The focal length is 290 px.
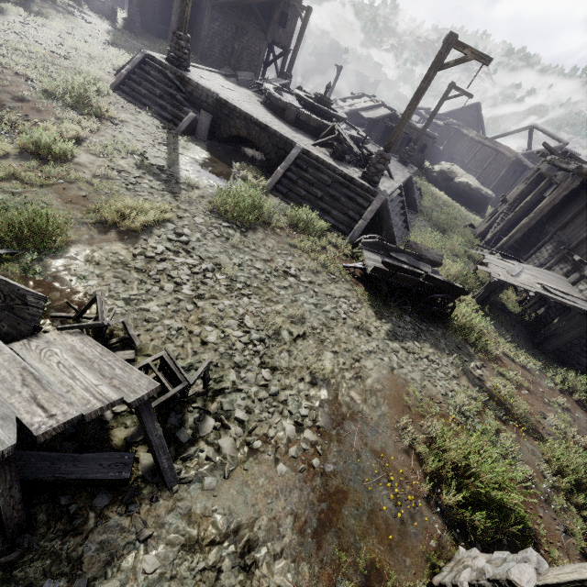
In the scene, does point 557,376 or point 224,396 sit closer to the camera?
point 224,396

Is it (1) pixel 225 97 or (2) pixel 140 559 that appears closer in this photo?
(2) pixel 140 559

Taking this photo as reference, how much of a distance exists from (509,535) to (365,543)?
2.76 m

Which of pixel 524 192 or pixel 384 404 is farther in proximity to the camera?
pixel 524 192

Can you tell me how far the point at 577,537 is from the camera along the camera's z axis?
5.10 metres

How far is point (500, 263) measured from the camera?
452 inches

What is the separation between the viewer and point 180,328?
498 cm

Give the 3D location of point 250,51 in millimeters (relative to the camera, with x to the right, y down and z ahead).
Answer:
(-3703, -20985, 25484)

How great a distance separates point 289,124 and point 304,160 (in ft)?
12.8

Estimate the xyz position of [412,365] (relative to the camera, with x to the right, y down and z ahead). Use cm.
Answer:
(276, 168, 683)

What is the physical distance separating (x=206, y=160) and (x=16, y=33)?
10.5 metres

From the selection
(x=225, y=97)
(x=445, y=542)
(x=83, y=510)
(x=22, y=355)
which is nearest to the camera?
(x=83, y=510)

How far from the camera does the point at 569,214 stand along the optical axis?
49.2 feet

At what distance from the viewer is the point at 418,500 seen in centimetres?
451

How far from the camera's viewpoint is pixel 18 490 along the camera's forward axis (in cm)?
255

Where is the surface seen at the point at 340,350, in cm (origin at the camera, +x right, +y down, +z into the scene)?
(100, 122, 624)

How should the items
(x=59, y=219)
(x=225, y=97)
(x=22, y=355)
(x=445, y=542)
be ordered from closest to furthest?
(x=22, y=355) → (x=445, y=542) → (x=59, y=219) → (x=225, y=97)

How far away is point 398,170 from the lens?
667 inches

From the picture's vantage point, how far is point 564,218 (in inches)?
595

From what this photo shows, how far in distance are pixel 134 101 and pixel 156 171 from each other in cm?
611

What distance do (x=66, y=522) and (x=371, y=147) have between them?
2149 cm

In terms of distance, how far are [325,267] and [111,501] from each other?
6.81m

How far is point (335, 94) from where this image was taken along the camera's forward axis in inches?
2660
